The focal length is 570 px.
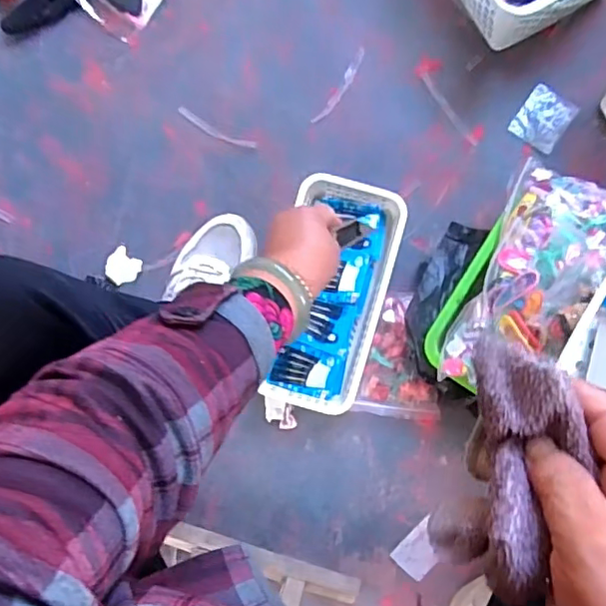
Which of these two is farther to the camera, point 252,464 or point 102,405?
point 252,464

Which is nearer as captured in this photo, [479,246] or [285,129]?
[479,246]

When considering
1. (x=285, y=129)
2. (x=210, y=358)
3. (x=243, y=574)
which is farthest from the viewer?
(x=285, y=129)

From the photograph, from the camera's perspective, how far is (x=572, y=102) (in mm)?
735

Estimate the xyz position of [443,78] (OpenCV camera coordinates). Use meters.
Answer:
(0.174, -0.265, 0.755)

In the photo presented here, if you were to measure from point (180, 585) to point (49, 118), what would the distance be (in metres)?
0.64

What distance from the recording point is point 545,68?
29.44 inches

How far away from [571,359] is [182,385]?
342mm

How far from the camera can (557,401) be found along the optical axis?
22.7cm

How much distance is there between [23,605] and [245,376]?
0.22 metres

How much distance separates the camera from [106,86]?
0.79m

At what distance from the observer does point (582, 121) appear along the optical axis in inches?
28.94

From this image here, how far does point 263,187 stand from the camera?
0.74m

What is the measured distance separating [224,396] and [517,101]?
579 millimetres

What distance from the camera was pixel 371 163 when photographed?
29.69 inches

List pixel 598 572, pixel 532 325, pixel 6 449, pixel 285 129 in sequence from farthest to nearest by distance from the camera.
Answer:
1. pixel 285 129
2. pixel 532 325
3. pixel 6 449
4. pixel 598 572

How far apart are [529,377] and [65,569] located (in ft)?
0.64

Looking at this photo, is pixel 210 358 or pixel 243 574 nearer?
pixel 210 358

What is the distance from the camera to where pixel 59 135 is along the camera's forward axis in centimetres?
78.3

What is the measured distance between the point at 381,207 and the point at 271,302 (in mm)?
328

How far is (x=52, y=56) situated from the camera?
2.583 ft

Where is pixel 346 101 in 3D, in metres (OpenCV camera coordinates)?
(0.055, -0.239, 0.758)

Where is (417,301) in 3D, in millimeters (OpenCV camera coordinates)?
(132, 3, 658)
